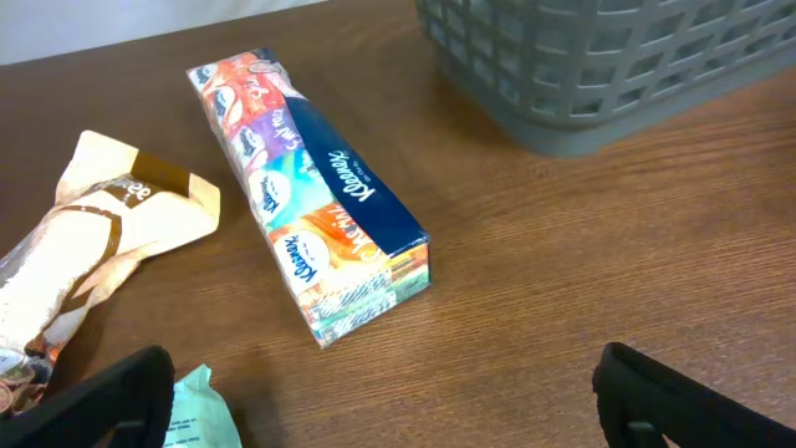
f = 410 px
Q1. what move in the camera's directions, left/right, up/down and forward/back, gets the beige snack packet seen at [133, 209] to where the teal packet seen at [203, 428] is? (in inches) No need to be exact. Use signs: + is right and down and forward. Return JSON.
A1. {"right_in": 4, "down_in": 4, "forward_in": -4}

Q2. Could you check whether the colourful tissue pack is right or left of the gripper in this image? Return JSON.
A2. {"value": "left"}

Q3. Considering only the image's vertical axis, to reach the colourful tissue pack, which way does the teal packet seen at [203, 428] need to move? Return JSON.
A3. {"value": "up"}

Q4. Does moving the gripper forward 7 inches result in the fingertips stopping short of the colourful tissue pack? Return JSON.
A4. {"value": false}

